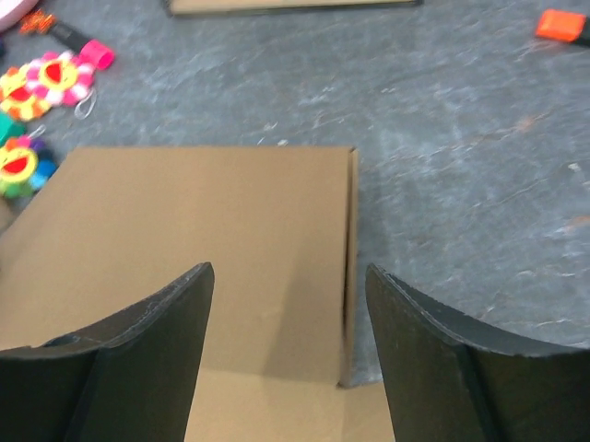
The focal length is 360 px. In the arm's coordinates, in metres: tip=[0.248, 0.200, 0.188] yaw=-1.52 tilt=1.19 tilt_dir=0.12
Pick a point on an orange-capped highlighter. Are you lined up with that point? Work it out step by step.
Orange-capped highlighter: at (558, 25)
Going straight down, the gripper lands at: (325, 308)
Offset right in the picture: about 0.233 m
Offset up in the picture: about 0.258 m
Picture right, in the arm's axes = (cos(yaw), sin(yaw)) = (cos(-1.52), sin(-1.52)) = (0.051, -0.999)
Picture up, in the arm's axes = (-sin(yaw), cos(yaw)) = (0.999, 0.051)
Move = offset right * picture right + offset up * picture up = 0.233 * (0.051, -0.999) + 0.258 * (0.999, 0.051) = (0.270, -0.220) m
New position = tip + move = (0.248, 0.200) + (0.270, -0.220) = (0.518, -0.020) m
Length of the move = sqrt(0.270^2 + (-0.220)^2) = 0.348 m
Lined up (within 0.02 m)? 0.348 >= 0.02, so no
